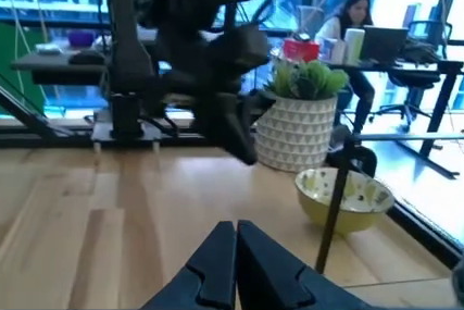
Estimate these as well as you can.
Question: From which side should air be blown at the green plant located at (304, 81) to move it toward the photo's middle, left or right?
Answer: right

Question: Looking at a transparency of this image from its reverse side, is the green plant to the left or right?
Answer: left

